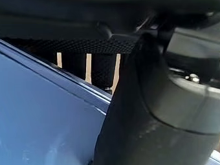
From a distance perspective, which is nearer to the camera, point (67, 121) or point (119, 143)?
point (119, 143)

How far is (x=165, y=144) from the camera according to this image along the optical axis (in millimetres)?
63

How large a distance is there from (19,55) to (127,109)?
0.048m

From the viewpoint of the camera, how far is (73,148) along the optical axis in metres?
0.100

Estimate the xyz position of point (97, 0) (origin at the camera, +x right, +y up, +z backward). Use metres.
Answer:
(-0.003, 0.020, -0.049)

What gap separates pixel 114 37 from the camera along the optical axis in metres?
0.079

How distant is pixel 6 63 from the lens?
0.076 m

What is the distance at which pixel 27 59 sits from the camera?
77 millimetres

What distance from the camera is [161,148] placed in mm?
63

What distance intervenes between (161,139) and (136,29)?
0.116ft

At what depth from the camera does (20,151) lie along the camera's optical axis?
0.322 feet

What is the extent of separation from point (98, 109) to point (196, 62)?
0.151ft

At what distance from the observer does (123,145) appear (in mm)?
67

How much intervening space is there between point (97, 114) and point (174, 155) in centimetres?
3.8

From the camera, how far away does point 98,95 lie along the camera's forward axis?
8.7 centimetres

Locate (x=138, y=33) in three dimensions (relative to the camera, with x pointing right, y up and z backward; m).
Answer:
(0.009, 0.016, -0.066)

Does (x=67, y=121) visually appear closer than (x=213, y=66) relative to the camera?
No

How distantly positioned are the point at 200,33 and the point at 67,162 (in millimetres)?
90

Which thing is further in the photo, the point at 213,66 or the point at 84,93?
the point at 84,93

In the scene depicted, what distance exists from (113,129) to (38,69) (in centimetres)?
3.9

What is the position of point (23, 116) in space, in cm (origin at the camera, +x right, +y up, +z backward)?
(-4.1, -1.6, -8.9)
